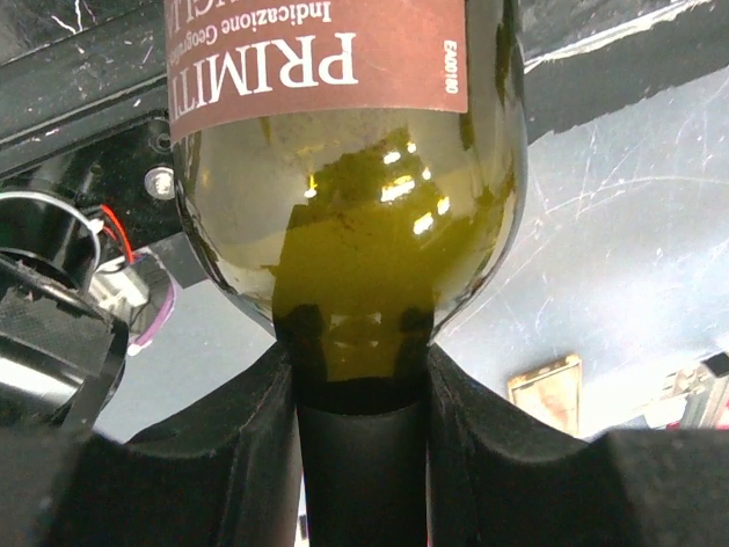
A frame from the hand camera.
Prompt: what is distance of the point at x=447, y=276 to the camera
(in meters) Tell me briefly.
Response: The distance between the lens and the point at x=447, y=276 is 0.096 meters.

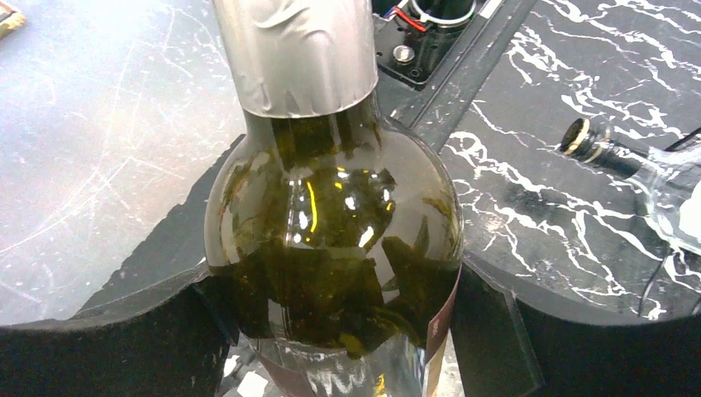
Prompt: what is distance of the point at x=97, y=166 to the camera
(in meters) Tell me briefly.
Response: The distance between the lens and the point at x=97, y=166 is 0.303 meters.

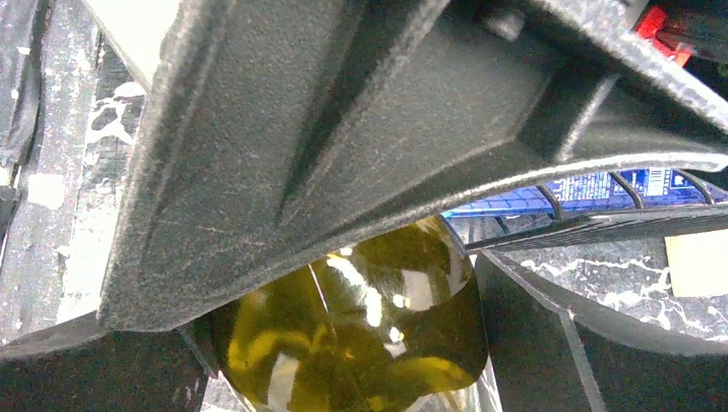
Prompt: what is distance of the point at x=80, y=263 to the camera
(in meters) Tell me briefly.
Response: The distance between the lens and the point at x=80, y=263 is 0.238 meters.

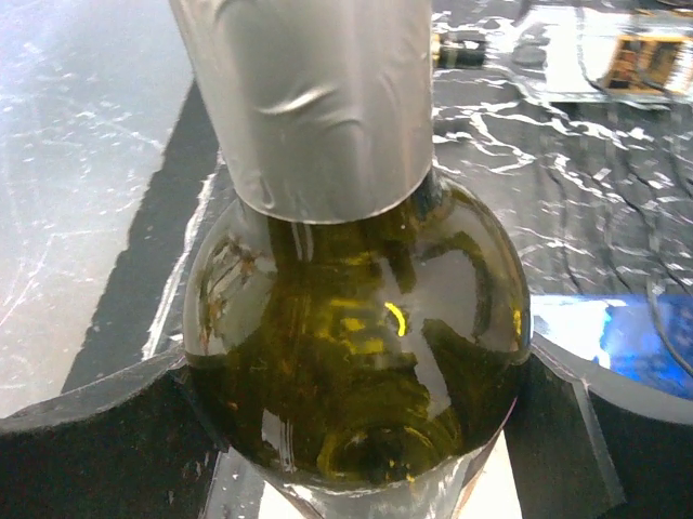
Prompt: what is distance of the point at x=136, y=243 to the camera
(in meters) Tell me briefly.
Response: The distance between the lens and the point at x=136, y=243 is 0.396 meters.

